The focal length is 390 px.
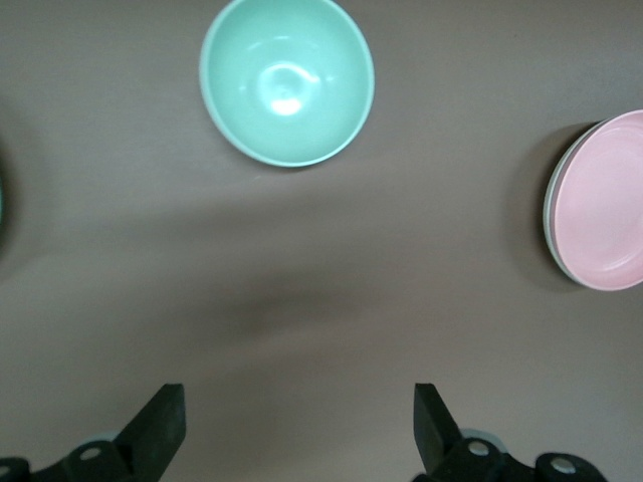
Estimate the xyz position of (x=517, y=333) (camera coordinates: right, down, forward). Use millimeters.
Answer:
(232, 106, 465)

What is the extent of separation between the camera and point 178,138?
0.347 m

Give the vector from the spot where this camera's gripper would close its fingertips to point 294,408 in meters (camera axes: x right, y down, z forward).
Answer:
(-0.022, 0.115, 0.259)

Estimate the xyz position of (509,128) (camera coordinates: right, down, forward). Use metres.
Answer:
(0.196, -0.124, 0.409)

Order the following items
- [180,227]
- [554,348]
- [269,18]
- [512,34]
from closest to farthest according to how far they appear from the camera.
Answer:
[269,18] → [180,227] → [512,34] → [554,348]

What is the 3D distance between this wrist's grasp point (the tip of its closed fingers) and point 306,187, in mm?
245

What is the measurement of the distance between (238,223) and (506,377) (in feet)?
1.215

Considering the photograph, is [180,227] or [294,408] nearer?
[180,227]

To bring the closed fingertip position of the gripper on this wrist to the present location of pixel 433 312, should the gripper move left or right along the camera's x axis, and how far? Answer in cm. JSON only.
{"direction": "right", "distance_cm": 13.2}

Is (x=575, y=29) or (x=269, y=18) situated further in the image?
(x=575, y=29)

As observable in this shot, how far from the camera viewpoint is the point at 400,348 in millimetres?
435

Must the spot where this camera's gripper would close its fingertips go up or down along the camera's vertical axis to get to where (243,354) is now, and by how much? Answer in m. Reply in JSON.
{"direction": "down", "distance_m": 0.050}

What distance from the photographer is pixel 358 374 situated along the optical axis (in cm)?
43.1

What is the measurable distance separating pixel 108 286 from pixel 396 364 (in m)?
0.308

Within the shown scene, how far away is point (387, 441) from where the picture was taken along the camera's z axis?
456 mm

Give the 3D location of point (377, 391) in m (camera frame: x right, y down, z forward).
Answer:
(0.060, 0.165, 0.440)

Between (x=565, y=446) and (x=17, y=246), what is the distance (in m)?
0.673

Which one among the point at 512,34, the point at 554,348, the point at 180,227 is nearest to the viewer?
the point at 180,227

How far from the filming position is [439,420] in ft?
0.395

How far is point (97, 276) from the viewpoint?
1.167 feet

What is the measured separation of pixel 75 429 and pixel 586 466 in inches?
17.27

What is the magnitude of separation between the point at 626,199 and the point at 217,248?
462mm

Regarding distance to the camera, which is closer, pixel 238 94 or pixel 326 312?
pixel 238 94

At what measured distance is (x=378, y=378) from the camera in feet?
1.433

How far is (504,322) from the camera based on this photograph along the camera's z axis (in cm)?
45.7

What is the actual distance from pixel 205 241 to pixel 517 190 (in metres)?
0.335

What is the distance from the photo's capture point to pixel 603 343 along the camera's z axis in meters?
0.495
